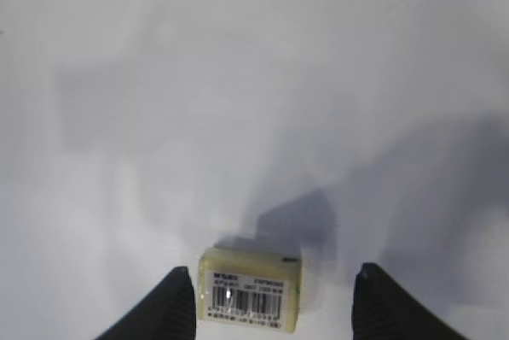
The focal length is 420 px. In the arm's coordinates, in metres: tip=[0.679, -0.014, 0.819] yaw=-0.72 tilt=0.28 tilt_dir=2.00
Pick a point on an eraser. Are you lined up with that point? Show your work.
Eraser: at (250, 291)
Spot straight below the gripper: (277, 261)
Offset right in the image ≈ -0.008 m
Offset up in the image ≈ -0.010 m
Image right, in the arm's axes = (cos(yaw), sin(yaw)) = (cos(-0.72), sin(-0.72)) = (0.752, -0.659)
Image up, in the arm's axes = (-sin(yaw), cos(yaw)) = (0.659, 0.752)
Move = offset right * image right + offset up * image up = -0.008 * (0.752, -0.659) + (-0.010) * (0.659, 0.752) = (-0.013, -0.002) m
New position = tip + move = (0.679, -0.014) + (-0.013, -0.002) = (0.666, -0.016) m
Length of the move = sqrt((-0.013)^2 + (-0.002)^2) = 0.013 m
Lined up (within 0.02 m)? 0.013 < 0.02, so yes
